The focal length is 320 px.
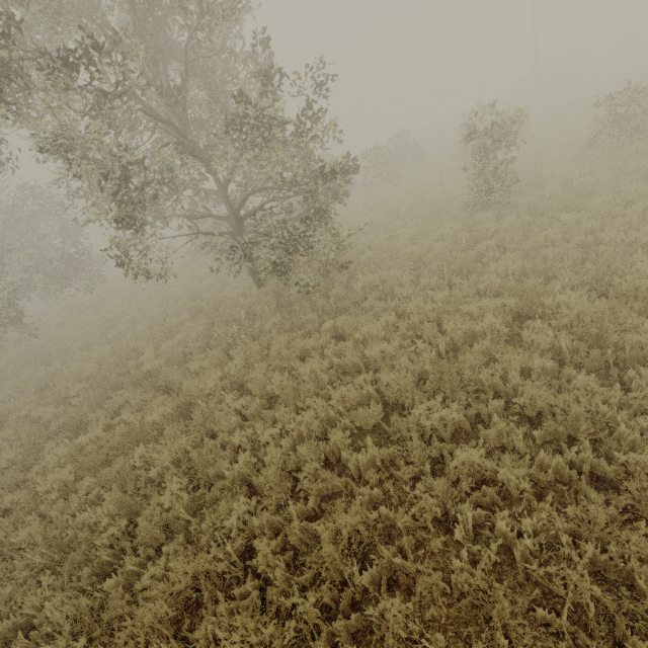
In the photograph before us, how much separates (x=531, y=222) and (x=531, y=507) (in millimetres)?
8570

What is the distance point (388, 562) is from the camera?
3.38 meters

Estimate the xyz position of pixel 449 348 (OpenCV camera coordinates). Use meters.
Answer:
(2.39, 0.47, 6.20)

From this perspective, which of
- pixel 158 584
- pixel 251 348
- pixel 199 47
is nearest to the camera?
pixel 158 584

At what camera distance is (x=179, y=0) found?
290 inches

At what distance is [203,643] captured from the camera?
3.37 m

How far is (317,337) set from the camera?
25.8 feet

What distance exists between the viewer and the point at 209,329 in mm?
9703

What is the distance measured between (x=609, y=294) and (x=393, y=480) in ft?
15.9

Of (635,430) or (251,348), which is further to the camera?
(251,348)

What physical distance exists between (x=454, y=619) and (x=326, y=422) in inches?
114

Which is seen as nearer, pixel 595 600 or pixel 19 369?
pixel 595 600

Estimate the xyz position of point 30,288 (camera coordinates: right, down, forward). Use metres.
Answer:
(-16.60, -2.04, 18.34)

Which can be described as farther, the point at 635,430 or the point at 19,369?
the point at 19,369

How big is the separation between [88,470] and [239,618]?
5.01 m

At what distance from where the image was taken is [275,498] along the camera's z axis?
4465mm

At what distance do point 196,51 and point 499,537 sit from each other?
1418cm

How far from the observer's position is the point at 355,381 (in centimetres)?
579

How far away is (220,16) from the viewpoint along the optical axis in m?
7.43

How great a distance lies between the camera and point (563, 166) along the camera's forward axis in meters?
12.4

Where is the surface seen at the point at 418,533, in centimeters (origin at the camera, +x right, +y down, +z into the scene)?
(102, 225, 349)

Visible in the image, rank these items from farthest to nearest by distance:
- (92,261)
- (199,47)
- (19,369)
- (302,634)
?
(92,261), (19,369), (199,47), (302,634)

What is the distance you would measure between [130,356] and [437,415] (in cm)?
1050
